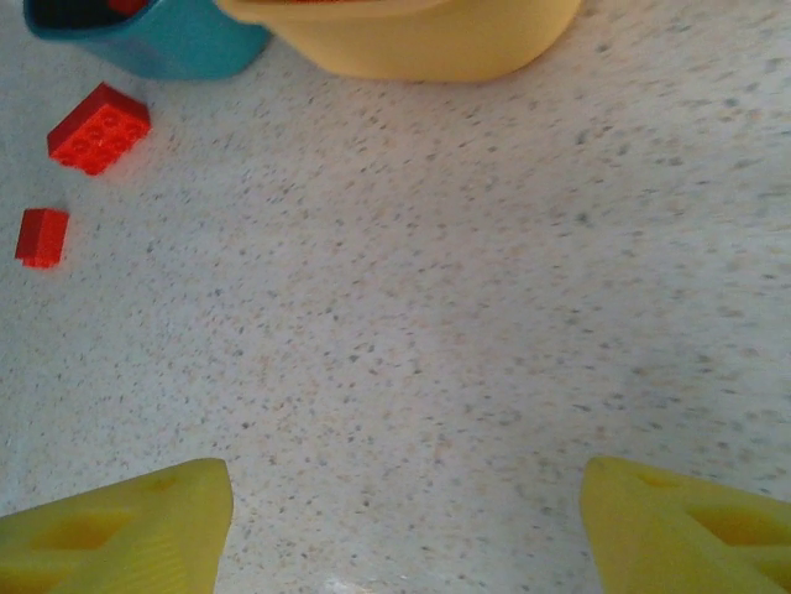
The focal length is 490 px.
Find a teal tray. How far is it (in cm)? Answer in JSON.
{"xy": [173, 50], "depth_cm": 25.2}
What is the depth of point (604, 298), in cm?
17.0
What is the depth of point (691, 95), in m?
0.17
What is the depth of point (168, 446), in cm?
26.3
